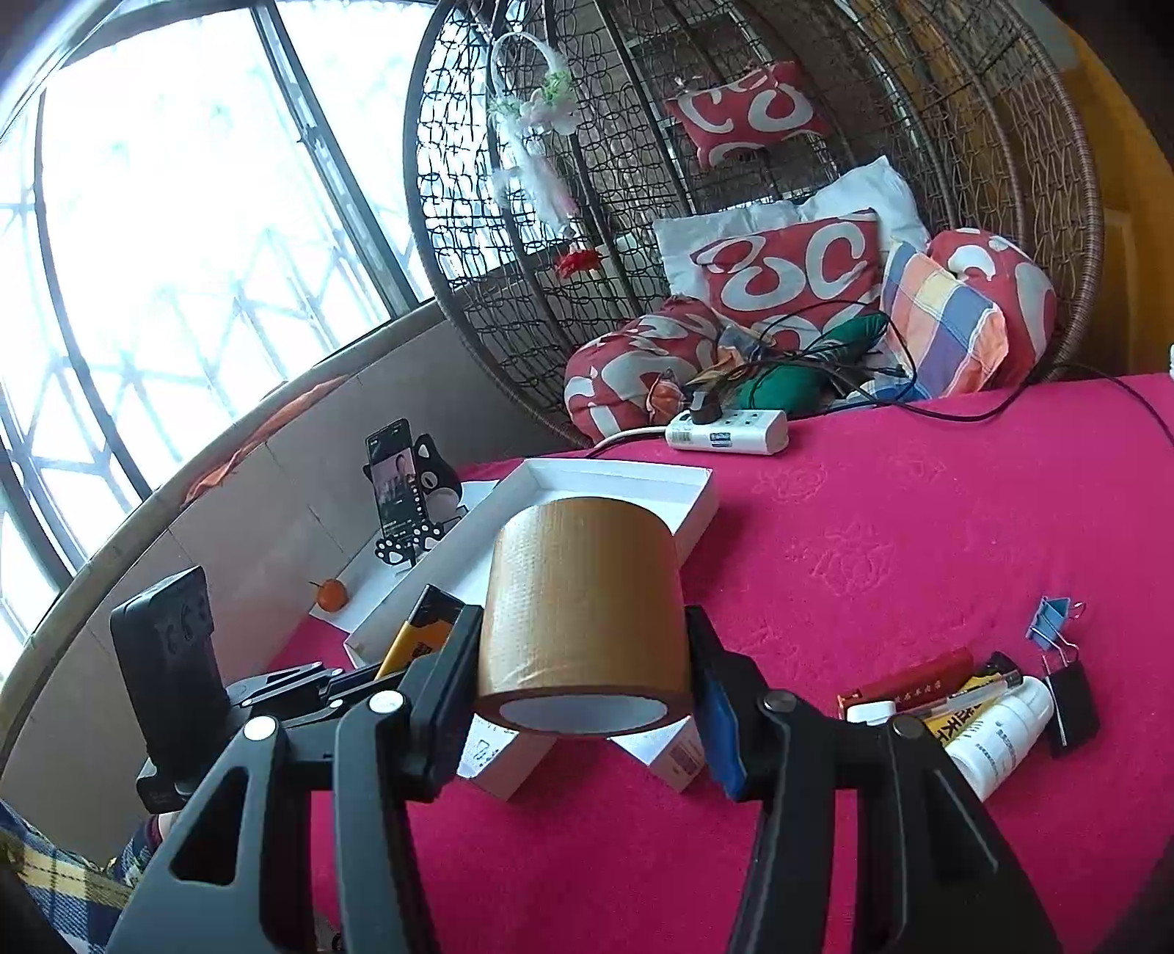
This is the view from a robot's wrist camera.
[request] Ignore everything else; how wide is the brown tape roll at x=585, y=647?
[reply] 1.8 in
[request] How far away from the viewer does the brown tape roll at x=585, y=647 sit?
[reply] 3.3 in
